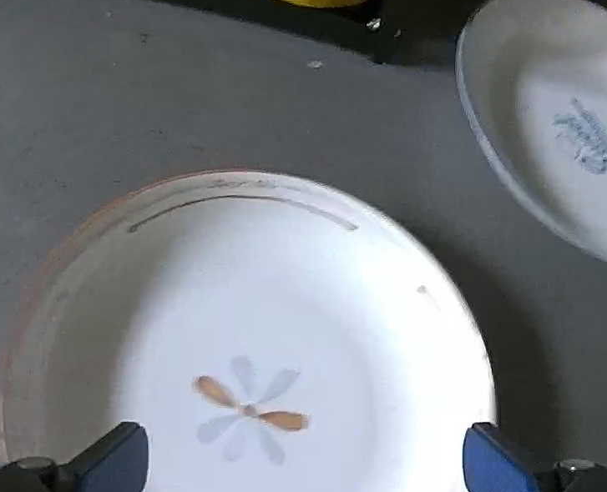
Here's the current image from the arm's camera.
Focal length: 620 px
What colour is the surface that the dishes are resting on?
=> The surface is grey.
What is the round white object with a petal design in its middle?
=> It is a shallow dish, like a plate or bowl.
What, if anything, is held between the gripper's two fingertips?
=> The gripper isn't clearly holding anything; a dish lies below its open fingertips.
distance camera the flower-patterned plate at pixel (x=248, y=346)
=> 27.1cm
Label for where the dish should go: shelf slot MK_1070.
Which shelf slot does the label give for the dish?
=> The label gives shelf slot MK_1070.
